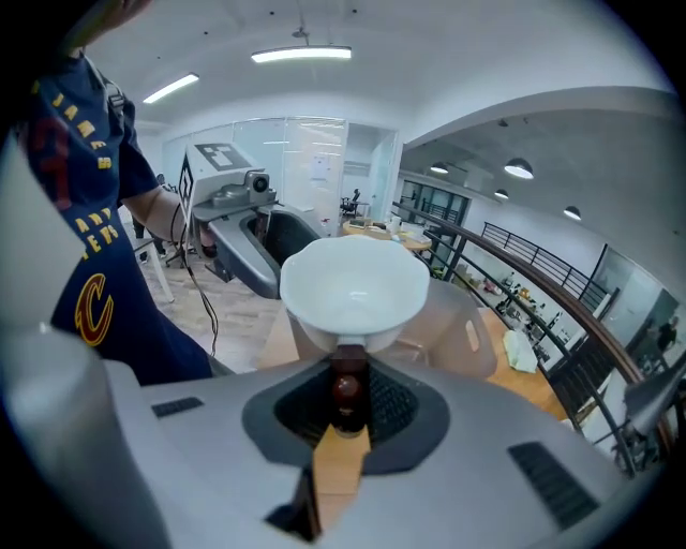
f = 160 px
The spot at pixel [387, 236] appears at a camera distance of 4.4ft.
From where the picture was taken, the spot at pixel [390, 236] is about 4.5ft away.
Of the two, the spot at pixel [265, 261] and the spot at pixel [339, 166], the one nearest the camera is the spot at pixel [265, 261].
